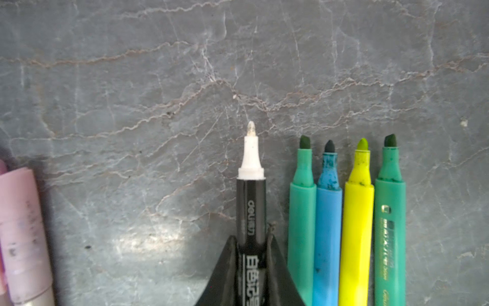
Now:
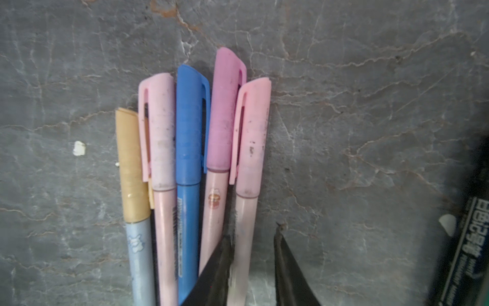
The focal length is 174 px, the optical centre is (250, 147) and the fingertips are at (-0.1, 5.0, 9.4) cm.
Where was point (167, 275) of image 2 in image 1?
out of view
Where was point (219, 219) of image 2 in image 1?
out of view
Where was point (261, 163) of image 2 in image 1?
[35, 258]
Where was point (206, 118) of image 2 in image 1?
out of view
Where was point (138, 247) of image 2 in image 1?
out of view
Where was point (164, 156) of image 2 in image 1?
out of view
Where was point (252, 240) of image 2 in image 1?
out of view
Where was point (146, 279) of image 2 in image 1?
out of view
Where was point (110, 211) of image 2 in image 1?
out of view
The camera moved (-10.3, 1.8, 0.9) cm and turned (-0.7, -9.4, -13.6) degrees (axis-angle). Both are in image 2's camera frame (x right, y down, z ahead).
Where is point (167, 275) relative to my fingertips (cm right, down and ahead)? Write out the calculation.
Match in image 1: out of view, so can't triangulate
Depth ≈ 9.7 cm
Right of the camera ≈ -4.7 cm
Down from the camera ≈ 6.8 cm
Offset = (right, down, depth) - fingertips = (-4.7, 6.8, 9.7) - (-0.1, 5.0, 9.4) = (-4.6, 1.8, 0.3) cm
Between the fingers? maybe
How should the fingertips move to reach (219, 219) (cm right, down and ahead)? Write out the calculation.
Match in image 1: out of view, so can't triangulate
Depth ≈ 9.4 cm
Right of the camera ≈ -1.7 cm
Down from the camera ≈ 3.7 cm
Offset = (right, down, depth) - fingertips = (-1.7, 3.7, 9.4) - (-0.1, 5.0, 9.4) = (-1.6, -1.3, 0.0) cm
Between the fingers? maybe
